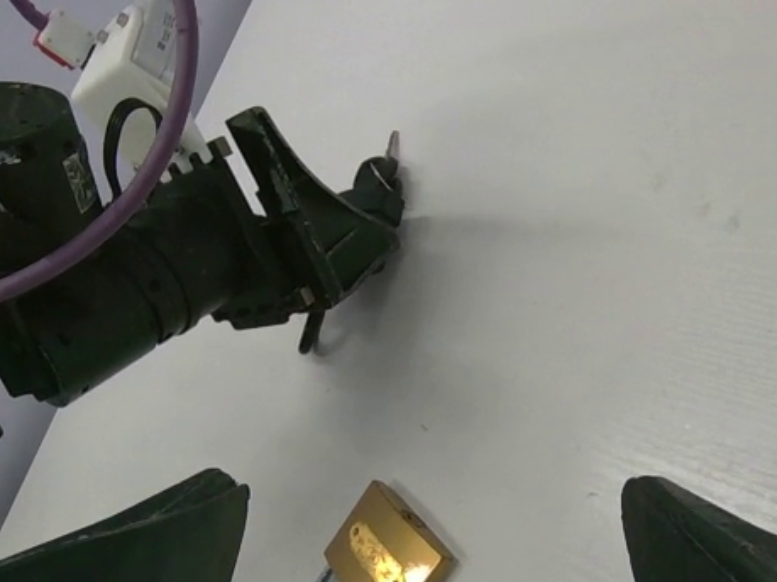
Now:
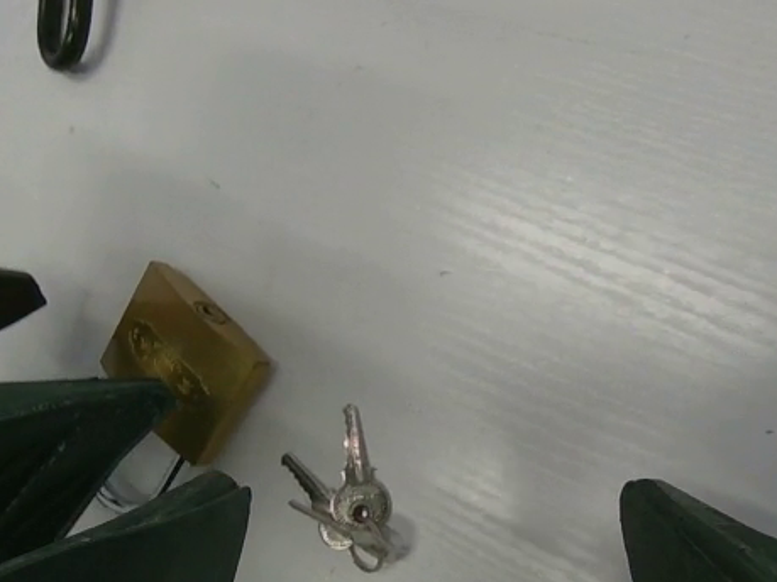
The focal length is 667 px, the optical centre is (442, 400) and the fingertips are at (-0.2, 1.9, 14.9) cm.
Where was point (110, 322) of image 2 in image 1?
[337, 523]
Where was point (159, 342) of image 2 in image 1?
[371, 539]
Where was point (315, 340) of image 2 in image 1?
[489, 545]
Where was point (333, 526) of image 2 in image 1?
out of view
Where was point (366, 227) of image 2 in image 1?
[533, 460]
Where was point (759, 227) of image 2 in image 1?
out of view
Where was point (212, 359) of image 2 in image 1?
[408, 553]
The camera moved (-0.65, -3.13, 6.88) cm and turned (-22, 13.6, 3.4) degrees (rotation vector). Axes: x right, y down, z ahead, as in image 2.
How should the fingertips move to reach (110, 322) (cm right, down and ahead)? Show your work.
Same point in image 1: (337, 523)
Lens distortion: small
Corrected for the turn = (337, 523) rotated by (22, -13.6, -3.4) degrees = (163, 274)
Disparity in x = 163 - 110 = 53 px
Pixels from centre = 163 - 442 = -279 px
Depth = (focal length × move right - pixels from centre × move ahead) / disparity = (667 × (-0.65) - (-279) × 6.88) / 53 = (-433.55 - (-1919.52)) / 53 = 1485.97 / 53 = 28.0 cm
Right of the camera = (x - centre x) × depth / focal length = (110 - 442) × 28.0 / 667 = -13.9 cm
Down from the camera = (y - centre y) × depth / focal length = (322 - 400) × 28.0 / 667 = -3.3 cm
From the fingertips = (right, down, depth) - fingertips = (-13.9, -3.3, 28.0) - (-0.2, 1.9, 14.9) = (-13.7, -5.2, 13.1) cm
Between the fingers? no
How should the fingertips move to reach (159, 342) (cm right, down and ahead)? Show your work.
Same point in image 1: (371, 539)
Lens distortion: small
Corrected for the turn = (371, 539) rotated by (22, -13.6, -3.4) degrees = (204, 288)
Disparity in y = 288 - 342 = -54 px
Pixels from centre = 288 - 400 = -112 px
Depth = (focal length × move down - pixels from centre × move ahead) / disparity = (667 × (-3.13) - (-112) × 6.88) / (-54) = (-2087.71 - (-770.56)) / (-54) = -1317.15 / (-54) = 24.4 cm
Right of the camera = (x - centre x) × depth / focal length = (159 - 442) × 24.4 / 667 = -10.4 cm
Down from the camera = (y - centre y) × depth / focal length = (342 - 400) × 24.4 / 667 = -2.1 cm
From the fingertips = (right, down, depth) - fingertips = (-10.4, -2.1, 24.4) - (-0.2, 1.9, 14.9) = (-10.2, -4.0, 9.5) cm
Between the fingers? no
